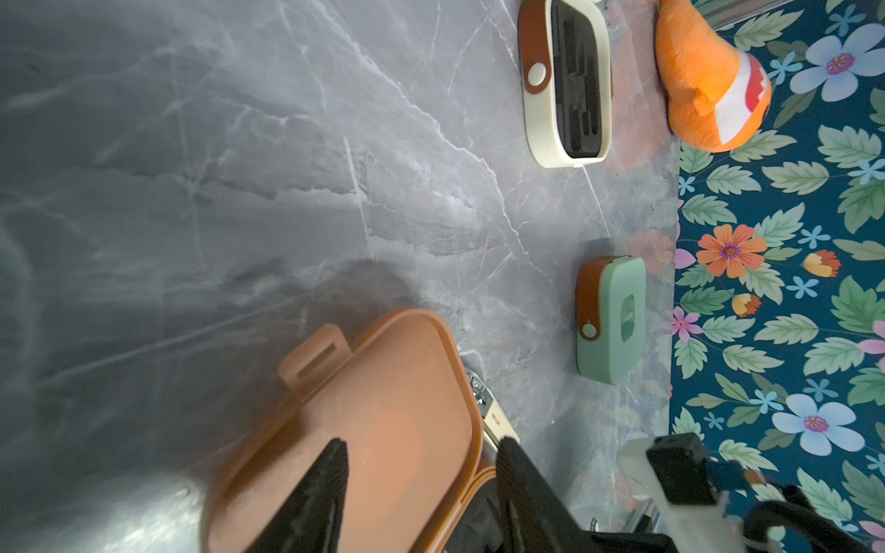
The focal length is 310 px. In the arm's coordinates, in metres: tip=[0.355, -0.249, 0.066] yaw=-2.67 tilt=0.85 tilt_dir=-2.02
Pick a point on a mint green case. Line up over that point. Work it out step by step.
Mint green case: pixel (610, 355)
Where the gripper would land: (363, 413)
Offset right in the image ~ 0.238 m
Offset up in the image ~ -0.013 m (as if seen from straight overhead; perspective puts the point's pixel above the landing spot)
Image right, in the arm's axes = (cos(yaw), sin(yaw)) = (cos(-2.67), sin(-2.67)) = (-0.891, -0.454)
Image up, in the arm's axes = (-sin(yaw), cos(yaw)) = (0.454, -0.891)
Move = offset right * image right + offset up * image up = 0.238 * (-0.891, -0.454) + (-0.013) * (0.454, -0.891) = (-0.218, -0.096) m
Goal = tip + move = (0.355, -0.249) + (-0.218, -0.096) = (0.137, -0.345) m
Length of the move = sqrt((-0.218)**2 + (-0.096)**2) = 0.238 m
Lined up already (within 0.02 m)? 0.238 >= 0.02, so no
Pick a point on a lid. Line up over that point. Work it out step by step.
Lid: pixel (388, 398)
Where the gripper would land: (363, 413)
Offset right in the image ~ 0.012 m
Offset up in the image ~ 0.003 m
Image right, in the arm's axes = (cos(yaw), sin(yaw)) = (cos(-2.67), sin(-2.67)) = (-0.891, -0.454)
Image up, in the arm's axes = (-sin(yaw), cos(yaw)) = (0.454, -0.891)
Move = offset right * image right + offset up * image up = 0.012 * (-0.891, -0.454) + 0.003 * (0.454, -0.891) = (-0.009, -0.008) m
Goal = tip + move = (0.355, -0.249) + (-0.009, -0.008) = (0.346, -0.257) m
Length of the move = sqrt((-0.009)**2 + (-0.008)**2) = 0.012 m
Lined up already (within 0.02 m)? 0.012 < 0.02, so yes
